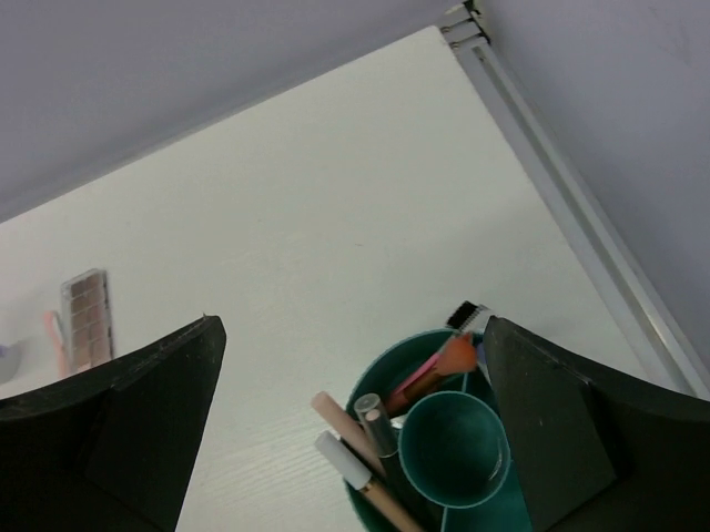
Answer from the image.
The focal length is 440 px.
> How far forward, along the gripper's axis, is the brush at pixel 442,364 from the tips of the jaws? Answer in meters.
0.056 m
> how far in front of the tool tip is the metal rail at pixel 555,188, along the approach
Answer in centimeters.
25.6 cm
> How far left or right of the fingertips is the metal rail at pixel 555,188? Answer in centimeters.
Right: 19.9 cm
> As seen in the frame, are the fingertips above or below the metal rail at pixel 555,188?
Below
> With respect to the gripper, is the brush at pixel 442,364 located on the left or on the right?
Right
